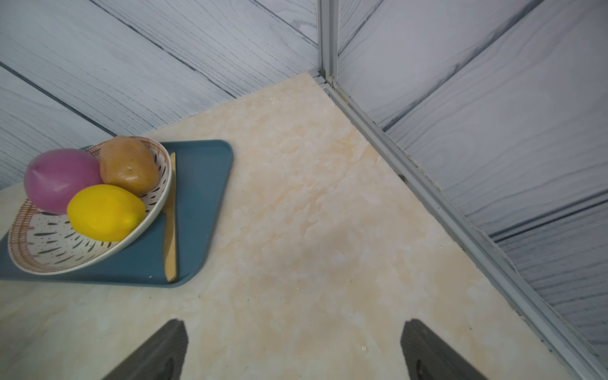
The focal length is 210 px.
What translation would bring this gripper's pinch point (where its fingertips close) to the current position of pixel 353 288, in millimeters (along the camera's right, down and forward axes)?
(55, 38, 131)

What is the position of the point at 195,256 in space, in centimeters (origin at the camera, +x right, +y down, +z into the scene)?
(-12.9, 6.6, 26.0)

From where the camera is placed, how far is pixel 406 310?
0.210 metres

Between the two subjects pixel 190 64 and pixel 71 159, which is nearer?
pixel 71 159

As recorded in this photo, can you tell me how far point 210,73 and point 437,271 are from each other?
476 millimetres

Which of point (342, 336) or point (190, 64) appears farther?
point (190, 64)

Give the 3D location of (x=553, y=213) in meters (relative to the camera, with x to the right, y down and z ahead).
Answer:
(0.257, 0.014, 0.216)

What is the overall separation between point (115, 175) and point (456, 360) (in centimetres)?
35.5

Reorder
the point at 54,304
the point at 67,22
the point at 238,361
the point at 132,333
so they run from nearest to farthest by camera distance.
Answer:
the point at 238,361, the point at 132,333, the point at 54,304, the point at 67,22

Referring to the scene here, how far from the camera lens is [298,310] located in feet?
0.725

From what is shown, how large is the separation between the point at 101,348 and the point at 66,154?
22.6 cm

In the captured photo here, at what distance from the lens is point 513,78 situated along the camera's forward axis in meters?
0.208

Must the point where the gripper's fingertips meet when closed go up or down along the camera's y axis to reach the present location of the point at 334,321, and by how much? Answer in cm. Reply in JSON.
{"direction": "down", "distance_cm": 6.4}

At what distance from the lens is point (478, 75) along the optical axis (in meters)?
0.233

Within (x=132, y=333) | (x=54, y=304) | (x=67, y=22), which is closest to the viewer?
(x=132, y=333)

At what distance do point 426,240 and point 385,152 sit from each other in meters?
0.161

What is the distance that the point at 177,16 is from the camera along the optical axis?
0.343 m

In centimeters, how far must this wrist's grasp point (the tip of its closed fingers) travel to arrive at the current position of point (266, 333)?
14.5

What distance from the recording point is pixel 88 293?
25.2cm

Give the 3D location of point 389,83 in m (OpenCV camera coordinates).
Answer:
(0.145, -0.175, 0.350)

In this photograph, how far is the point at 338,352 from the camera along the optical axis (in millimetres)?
200

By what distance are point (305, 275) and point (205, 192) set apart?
183 mm

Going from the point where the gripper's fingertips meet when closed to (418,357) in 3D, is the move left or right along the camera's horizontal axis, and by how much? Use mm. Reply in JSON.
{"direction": "right", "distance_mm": 43}

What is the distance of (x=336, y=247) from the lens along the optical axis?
0.250 meters

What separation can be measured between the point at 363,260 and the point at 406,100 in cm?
24.5

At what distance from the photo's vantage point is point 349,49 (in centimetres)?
40.5

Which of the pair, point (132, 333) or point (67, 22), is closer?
point (132, 333)
